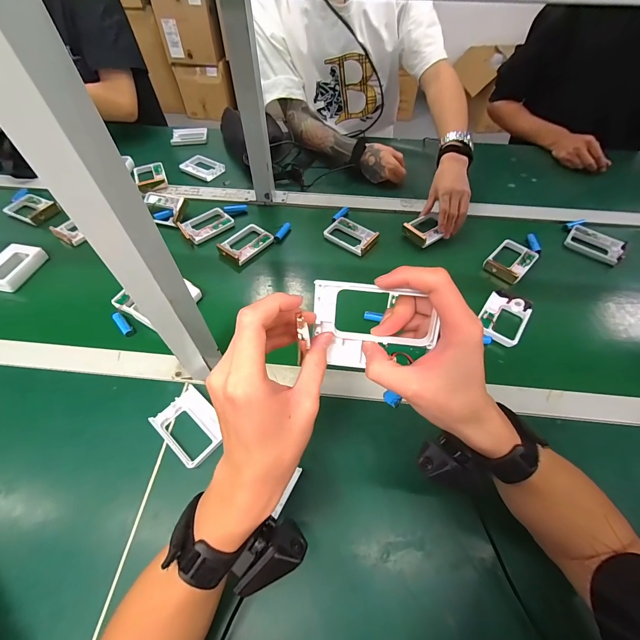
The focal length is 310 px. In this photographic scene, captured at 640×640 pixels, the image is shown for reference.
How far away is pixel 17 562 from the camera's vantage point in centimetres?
35.5

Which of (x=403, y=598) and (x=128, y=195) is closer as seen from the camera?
(x=128, y=195)

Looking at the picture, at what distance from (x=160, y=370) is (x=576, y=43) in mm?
1163

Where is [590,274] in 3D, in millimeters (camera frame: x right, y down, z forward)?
(557, -94, 647)

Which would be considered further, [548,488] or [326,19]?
[326,19]

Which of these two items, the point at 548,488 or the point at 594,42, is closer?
the point at 548,488

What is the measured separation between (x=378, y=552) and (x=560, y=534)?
181 millimetres

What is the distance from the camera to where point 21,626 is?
325 mm

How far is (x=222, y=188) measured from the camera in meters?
0.757

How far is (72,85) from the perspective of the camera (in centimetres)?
18.3

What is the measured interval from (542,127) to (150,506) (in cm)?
121.7

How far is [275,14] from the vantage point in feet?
2.439

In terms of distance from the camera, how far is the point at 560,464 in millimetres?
282

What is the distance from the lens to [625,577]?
10.60 inches

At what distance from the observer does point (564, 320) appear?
655 millimetres

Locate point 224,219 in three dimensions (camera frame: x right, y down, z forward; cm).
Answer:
(-20.7, -21.6, 67.6)

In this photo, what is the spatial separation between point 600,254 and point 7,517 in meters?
1.037

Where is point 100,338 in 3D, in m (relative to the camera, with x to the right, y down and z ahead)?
(-0.486, 0.040, 0.697)

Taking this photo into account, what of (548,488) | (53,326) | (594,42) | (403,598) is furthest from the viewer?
(594,42)

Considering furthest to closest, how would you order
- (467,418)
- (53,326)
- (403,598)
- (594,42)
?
(594,42)
(53,326)
(403,598)
(467,418)

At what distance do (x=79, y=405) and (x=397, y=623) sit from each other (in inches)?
18.68

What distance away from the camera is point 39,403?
438 mm

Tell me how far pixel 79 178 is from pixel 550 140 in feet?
3.628
